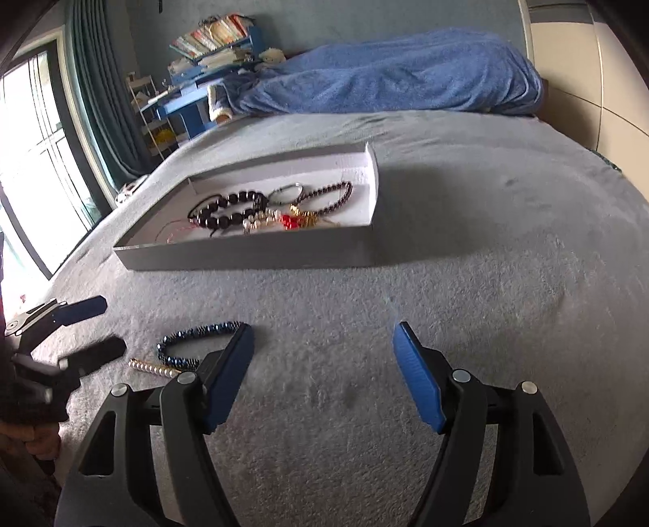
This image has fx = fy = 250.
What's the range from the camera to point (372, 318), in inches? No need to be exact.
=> From the lens, point (372, 318) is about 6 inches away.
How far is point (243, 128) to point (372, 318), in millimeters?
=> distance from point (243, 128) to point (372, 318) is roughly 903 millimeters
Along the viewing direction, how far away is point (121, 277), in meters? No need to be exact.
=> The camera sees point (121, 277) at a depth of 0.24 meters.
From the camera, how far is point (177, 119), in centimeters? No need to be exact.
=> The z-distance from the camera to point (177, 119) is 164 centimeters.
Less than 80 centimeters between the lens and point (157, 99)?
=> No.
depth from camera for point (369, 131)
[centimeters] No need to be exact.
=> Relative to the camera, point (369, 131) sits at a depth of 46 centimeters.
